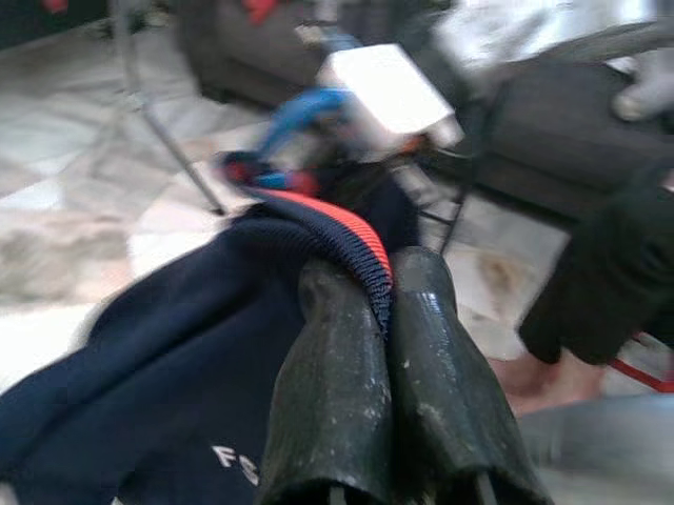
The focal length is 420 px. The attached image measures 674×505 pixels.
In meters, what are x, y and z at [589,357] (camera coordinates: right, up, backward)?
(0.424, -0.174, -0.709)

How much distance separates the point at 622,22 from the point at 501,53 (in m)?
0.061

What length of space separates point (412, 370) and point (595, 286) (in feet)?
2.265

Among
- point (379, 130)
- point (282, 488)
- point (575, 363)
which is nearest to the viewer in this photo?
point (282, 488)

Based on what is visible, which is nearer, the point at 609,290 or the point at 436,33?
the point at 436,33

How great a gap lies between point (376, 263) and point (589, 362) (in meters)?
0.789

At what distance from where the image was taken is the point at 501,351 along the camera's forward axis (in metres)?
1.031

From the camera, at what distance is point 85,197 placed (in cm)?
116.3

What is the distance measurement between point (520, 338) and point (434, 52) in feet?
2.546

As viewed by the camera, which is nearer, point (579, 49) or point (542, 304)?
point (579, 49)

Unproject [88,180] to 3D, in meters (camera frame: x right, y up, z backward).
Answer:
(-0.720, 0.214, -1.209)

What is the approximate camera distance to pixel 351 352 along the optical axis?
6.0cm

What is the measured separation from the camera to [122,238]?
1086 millimetres

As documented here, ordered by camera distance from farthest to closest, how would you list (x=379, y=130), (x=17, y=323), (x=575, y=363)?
(x=17, y=323)
(x=575, y=363)
(x=379, y=130)

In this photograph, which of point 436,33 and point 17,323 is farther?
point 17,323

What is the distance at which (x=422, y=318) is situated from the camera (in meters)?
0.065

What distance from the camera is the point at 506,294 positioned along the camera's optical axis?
115.4cm

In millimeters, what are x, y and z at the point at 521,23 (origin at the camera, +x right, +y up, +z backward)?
(105, 132, -239)

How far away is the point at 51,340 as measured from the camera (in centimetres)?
88.8

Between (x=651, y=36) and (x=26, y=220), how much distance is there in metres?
1.293

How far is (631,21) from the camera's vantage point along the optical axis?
0.226 metres

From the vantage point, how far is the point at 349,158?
252mm
